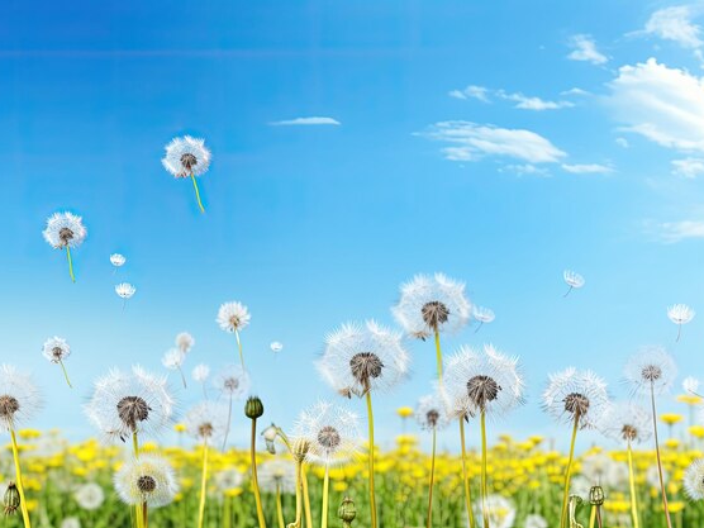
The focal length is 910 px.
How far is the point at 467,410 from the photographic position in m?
2.16

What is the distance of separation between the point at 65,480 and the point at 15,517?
789mm

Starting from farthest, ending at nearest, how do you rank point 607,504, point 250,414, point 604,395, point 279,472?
1. point 607,504
2. point 279,472
3. point 604,395
4. point 250,414

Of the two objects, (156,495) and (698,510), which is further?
(698,510)

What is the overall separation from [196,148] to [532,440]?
2657mm

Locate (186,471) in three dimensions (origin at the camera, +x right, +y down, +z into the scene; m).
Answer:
(-0.94, 1.18, 5.22)

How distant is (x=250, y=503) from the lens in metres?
4.64

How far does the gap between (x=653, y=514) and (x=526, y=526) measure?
1137 mm

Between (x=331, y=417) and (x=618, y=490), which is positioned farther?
(x=618, y=490)

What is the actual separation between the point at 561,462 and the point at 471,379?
10.5 ft

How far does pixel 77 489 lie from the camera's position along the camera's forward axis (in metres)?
5.02

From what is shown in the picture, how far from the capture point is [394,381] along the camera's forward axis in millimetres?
2157

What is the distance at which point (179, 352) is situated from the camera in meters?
3.54

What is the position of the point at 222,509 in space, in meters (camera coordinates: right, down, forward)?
(-0.64, 1.21, 4.53)

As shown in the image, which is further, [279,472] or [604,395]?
[279,472]

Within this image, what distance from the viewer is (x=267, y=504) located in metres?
4.59

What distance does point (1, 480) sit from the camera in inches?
199

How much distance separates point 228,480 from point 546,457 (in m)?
1.84

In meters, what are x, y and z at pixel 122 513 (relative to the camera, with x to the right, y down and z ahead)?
(-1.15, 1.25, 4.61)

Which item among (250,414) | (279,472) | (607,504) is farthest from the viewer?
(607,504)

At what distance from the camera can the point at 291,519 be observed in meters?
4.37

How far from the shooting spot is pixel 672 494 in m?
4.75

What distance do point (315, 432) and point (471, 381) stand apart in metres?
0.39
